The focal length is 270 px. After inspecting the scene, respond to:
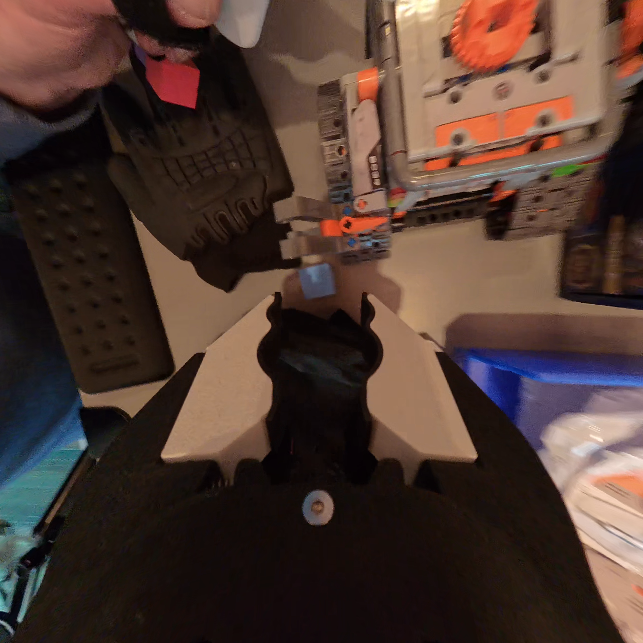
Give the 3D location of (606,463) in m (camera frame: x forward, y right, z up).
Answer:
(0.158, 0.167, -0.083)

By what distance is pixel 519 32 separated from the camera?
0.343 ft

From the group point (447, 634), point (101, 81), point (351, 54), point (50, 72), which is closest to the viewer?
point (447, 634)

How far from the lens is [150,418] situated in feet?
0.23

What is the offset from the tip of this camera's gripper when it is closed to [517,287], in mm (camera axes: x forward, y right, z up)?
(68, 160, 13)

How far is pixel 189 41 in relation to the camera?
0.11 m

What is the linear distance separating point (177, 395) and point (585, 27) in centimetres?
19.2

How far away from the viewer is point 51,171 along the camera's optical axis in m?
0.24

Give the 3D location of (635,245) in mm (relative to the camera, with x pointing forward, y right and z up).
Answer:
(154, 179, 43)

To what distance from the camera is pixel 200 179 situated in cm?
22.1

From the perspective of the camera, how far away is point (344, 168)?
160mm

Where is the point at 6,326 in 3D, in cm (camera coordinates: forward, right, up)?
(26.0, -30.4, -0.5)

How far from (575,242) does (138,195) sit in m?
0.35

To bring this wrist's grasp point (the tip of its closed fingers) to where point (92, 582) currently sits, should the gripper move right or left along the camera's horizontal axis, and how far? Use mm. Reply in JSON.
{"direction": "left", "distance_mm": 35}

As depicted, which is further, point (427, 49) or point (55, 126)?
point (55, 126)

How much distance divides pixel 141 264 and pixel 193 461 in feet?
0.88

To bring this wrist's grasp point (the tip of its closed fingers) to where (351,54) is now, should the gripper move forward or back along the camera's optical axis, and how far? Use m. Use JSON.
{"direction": "forward", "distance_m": 0.061}

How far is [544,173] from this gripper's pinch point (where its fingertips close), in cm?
14.7

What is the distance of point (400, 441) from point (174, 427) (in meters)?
0.06

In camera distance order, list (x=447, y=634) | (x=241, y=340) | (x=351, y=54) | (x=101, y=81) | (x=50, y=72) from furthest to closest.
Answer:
(x=351, y=54) → (x=101, y=81) → (x=50, y=72) → (x=241, y=340) → (x=447, y=634)

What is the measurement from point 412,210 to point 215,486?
19.6 cm

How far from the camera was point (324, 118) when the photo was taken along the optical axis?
15.5 centimetres

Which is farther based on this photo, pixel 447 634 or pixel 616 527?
pixel 616 527

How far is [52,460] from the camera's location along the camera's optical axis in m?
1.77

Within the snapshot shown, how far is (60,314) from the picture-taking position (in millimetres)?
264

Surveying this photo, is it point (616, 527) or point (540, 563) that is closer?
point (540, 563)

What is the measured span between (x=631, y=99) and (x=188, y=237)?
1.015ft
